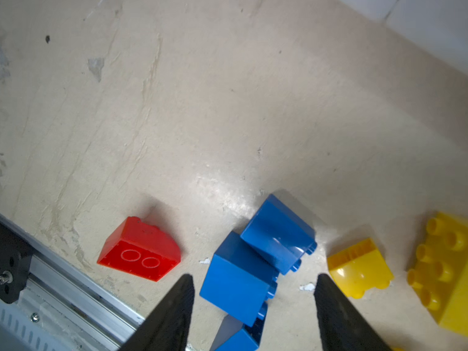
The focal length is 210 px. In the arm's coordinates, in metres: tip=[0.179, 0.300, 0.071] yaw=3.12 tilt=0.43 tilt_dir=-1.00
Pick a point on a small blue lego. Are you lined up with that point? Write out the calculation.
Small blue lego: pixel (277, 232)
Going straight down, the gripper lands at: (269, 244)
Gap right in the image ~ 0.006 m
Gap up in the image ~ 0.008 m
Image right, in the arm's axes = (cos(yaw), sin(yaw)) = (cos(3.12), sin(3.12)) = (-1.000, 0.022)
Image up, in the arm's axes = (-sin(yaw), cos(yaw)) = (-0.022, -1.000)
Move = gap right * image right + gap up * image up = 0.006 * (-1.000, 0.022) + 0.008 * (-0.022, -1.000) = (-0.006, -0.008) m
New position = tip + move = (0.179, 0.300) + (-0.006, -0.008) = (0.173, 0.292) m
Length of the move = sqrt((-0.006)**2 + (-0.008)**2) = 0.010 m
Lined up (within 0.02 m)? 0.010 < 0.02, so yes
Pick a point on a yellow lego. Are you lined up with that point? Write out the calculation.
Yellow lego: pixel (357, 267)
Going straight down, the gripper lands at: (269, 244)
Gap right in the image ~ 0.054 m
Gap up in the image ~ -0.008 m
Image right, in the arm's axes = (cos(yaw), sin(yaw)) = (cos(3.12), sin(3.12)) = (-1.000, 0.022)
Image up, in the arm's axes = (-sin(yaw), cos(yaw)) = (-0.022, -1.000)
Move = gap right * image right + gap up * image up = 0.054 * (-1.000, 0.022) + (-0.008) * (-0.022, -1.000) = (-0.054, 0.009) m
New position = tip + move = (0.179, 0.300) + (-0.054, 0.009) = (0.125, 0.309) m
Length of the move = sqrt((-0.054)**2 + 0.009**2) = 0.055 m
Lined up (within 0.02 m)? 0.055 >= 0.02, so no
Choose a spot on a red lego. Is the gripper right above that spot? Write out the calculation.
Red lego: pixel (140, 250)
Going straight down, the gripper lands at: (269, 244)
Gap right in the image ~ -0.095 m
Gap up in the image ~ -0.011 m
Image right, in the arm's axes = (cos(yaw), sin(yaw)) = (cos(3.12), sin(3.12)) = (-1.000, 0.022)
Image up, in the arm's axes = (-sin(yaw), cos(yaw)) = (-0.022, -1.000)
Move = gap right * image right + gap up * image up = -0.095 * (-1.000, 0.022) + (-0.011) * (-0.022, -1.000) = (0.095, 0.009) m
New position = tip + move = (0.179, 0.300) + (0.095, 0.009) = (0.274, 0.309) m
Length of the move = sqrt(0.095**2 + 0.009**2) = 0.095 m
Lined up (within 0.02 m)? 0.095 >= 0.02, so no
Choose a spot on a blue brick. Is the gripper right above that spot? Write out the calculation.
Blue brick: pixel (236, 341)
Going straight down, the gripper lands at: (269, 244)
Gap right in the image ~ -0.019 m
Gap up in the image ~ -0.057 m
Image right, in the arm's axes = (cos(yaw), sin(yaw)) = (cos(3.12), sin(3.12)) = (-1.000, 0.022)
Image up, in the arm's axes = (-sin(yaw), cos(yaw)) = (-0.022, -1.000)
Move = gap right * image right + gap up * image up = -0.019 * (-1.000, 0.022) + (-0.057) * (-0.022, -1.000) = (0.020, 0.057) m
New position = tip + move = (0.179, 0.300) + (0.020, 0.057) = (0.199, 0.357) m
Length of the move = sqrt(0.020**2 + 0.057**2) = 0.060 m
Lined up (within 0.02 m)? 0.060 >= 0.02, so no
